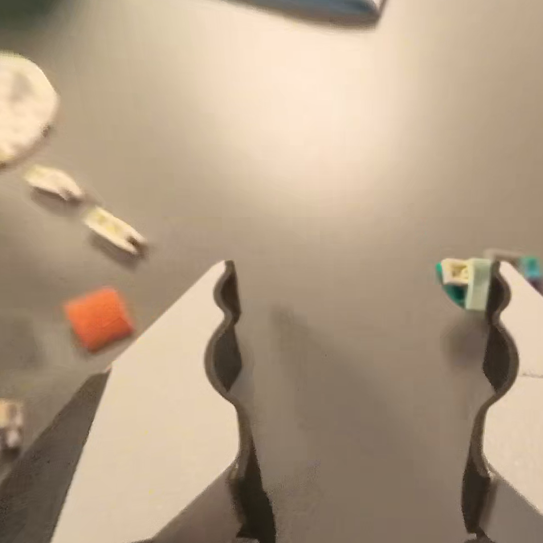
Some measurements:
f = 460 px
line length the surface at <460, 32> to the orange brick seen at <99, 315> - 20.3 cm
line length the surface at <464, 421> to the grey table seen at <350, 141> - 12.3 cm
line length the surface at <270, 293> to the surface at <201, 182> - 5.8 cm
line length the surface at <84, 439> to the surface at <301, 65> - 19.0 cm
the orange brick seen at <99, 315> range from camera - 17.2 cm
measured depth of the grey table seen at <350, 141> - 19.6 cm
